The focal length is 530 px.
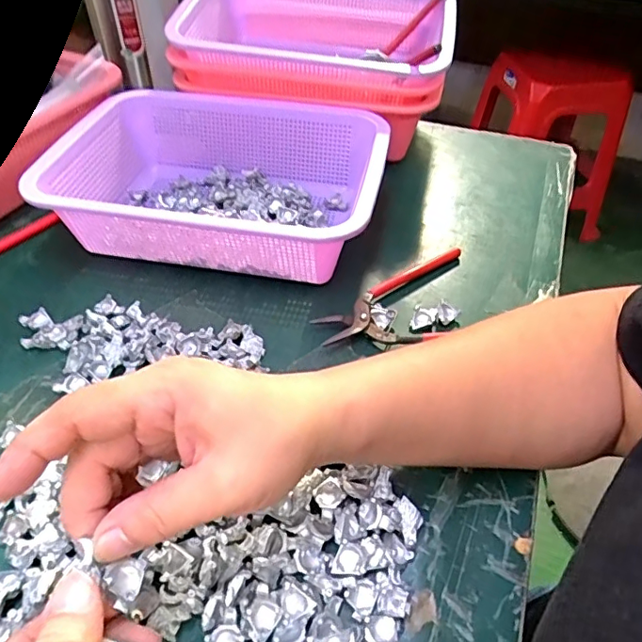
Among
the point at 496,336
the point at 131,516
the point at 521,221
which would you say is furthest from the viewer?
the point at 521,221

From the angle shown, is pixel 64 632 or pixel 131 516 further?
pixel 131 516

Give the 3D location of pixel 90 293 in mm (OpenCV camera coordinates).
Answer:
(-181, -22, 421)

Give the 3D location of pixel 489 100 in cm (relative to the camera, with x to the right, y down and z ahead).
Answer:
(45.3, -59.1, 142.9)

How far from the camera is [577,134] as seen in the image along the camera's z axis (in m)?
1.87

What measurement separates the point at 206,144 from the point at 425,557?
409 mm

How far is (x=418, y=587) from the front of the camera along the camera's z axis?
0.27 m

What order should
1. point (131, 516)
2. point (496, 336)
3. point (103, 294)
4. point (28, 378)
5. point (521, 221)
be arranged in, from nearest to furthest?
point (131, 516)
point (496, 336)
point (28, 378)
point (103, 294)
point (521, 221)

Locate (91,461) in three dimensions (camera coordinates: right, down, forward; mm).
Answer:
(-90, 55, 209)

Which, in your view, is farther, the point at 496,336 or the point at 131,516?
the point at 496,336

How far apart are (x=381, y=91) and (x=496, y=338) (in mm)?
282

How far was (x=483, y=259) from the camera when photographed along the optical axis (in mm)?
452

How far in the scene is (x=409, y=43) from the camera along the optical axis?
57.7 cm

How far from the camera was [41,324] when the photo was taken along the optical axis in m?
0.39

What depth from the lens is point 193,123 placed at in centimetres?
50.5

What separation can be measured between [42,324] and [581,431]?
363mm

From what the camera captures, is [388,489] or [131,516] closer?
[131,516]

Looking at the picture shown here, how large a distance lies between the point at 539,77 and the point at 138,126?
135.4 cm

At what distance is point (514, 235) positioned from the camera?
47.7 cm

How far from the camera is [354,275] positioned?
443mm

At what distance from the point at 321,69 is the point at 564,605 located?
1.403ft

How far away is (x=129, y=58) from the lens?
0.61 metres

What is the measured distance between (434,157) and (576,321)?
1.058 ft
